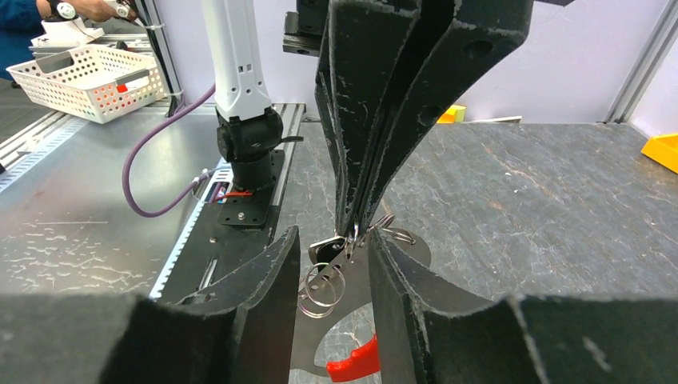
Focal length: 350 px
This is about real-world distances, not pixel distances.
The vector from the spot at pixel (566,211) to the spot at pixel (199,262) has a length of 0.54 meters.
The vector from the spot at pixel (242,262) to the spot at pixel (472,262) has a length of 0.30 meters.
The vector from the spot at pixel (584,34) to the spot at pixel (537,105) has a length of 0.16 meters.
From the lens, the spot at pixel (199,262) is about 0.45 meters away.
